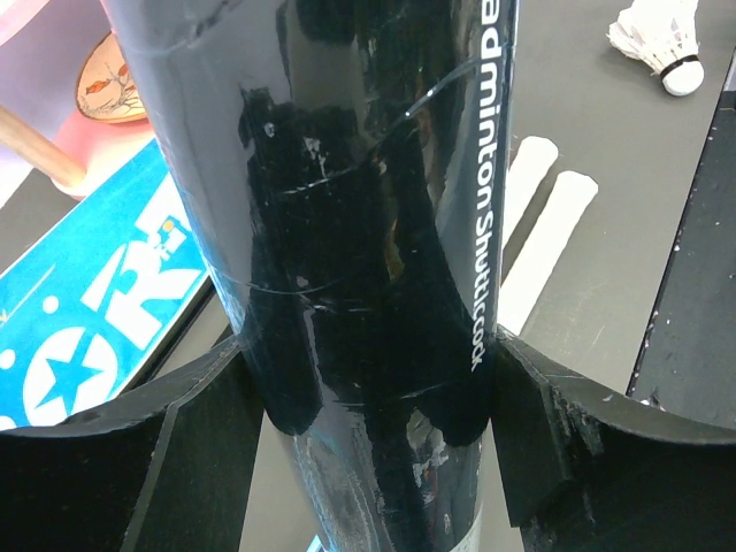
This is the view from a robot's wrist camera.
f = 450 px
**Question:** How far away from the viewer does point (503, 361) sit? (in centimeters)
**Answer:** Approximately 12.2 centimeters.

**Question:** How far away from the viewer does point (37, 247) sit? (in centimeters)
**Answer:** Approximately 45.3 centimeters.

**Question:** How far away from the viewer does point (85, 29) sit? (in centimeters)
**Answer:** Approximately 59.8 centimeters.

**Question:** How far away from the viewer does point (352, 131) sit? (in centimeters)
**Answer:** Approximately 6.9 centimeters.

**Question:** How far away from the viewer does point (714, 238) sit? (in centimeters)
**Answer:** Approximately 31.5 centimeters.

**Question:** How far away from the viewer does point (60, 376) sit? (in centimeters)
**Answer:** Approximately 40.5 centimeters.

